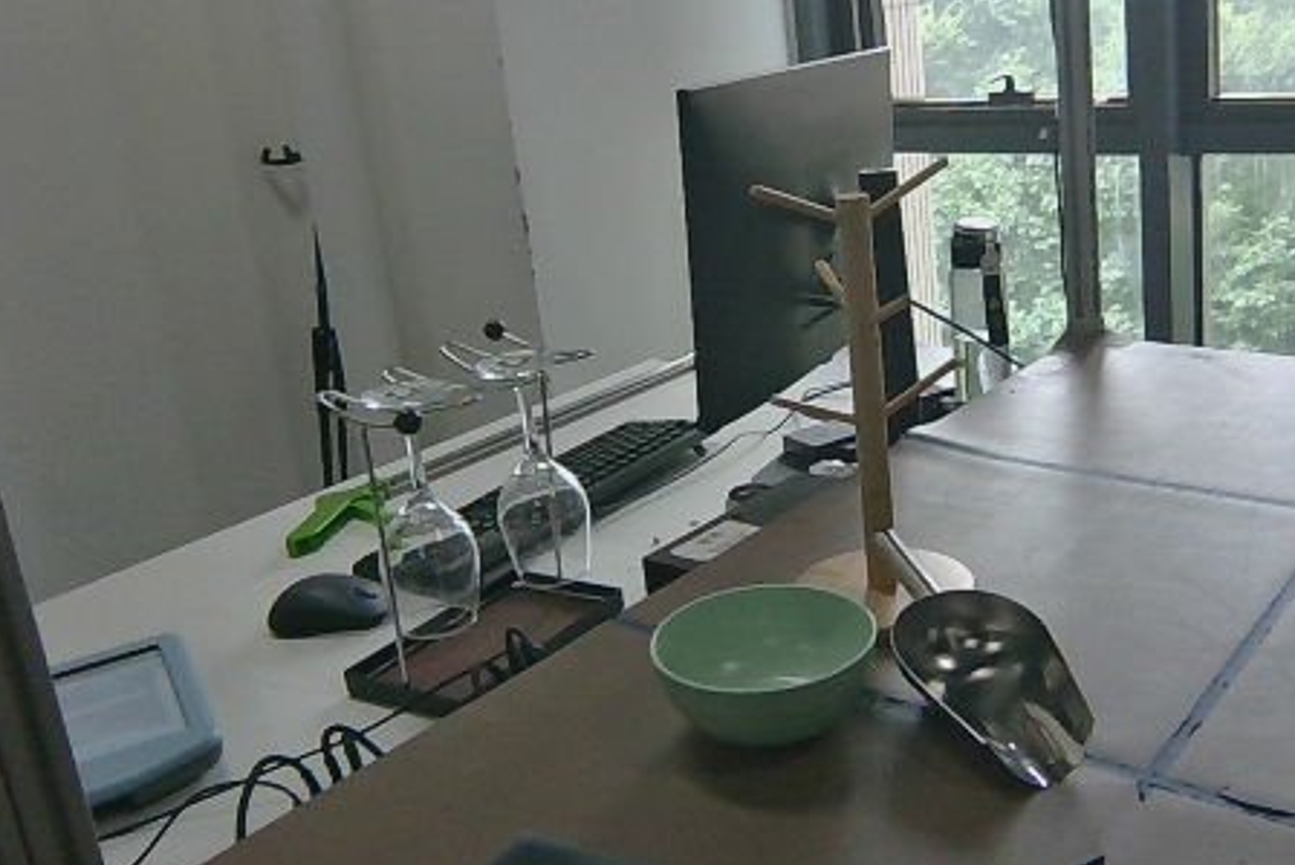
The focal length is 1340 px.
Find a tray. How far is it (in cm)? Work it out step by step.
Location: (458, 666)
Opposite edges: (377, 702), (590, 584)
Size in the image = √((590 - 377)² + (702 - 584)²) = 244 px
Actual size ≈ 21.0 cm
Depth = focal length × actual size / size in the image = 1340 × 21.0 / 244 = 115.3 cm
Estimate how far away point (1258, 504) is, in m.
1.10
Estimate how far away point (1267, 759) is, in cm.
75.0
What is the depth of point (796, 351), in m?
1.41
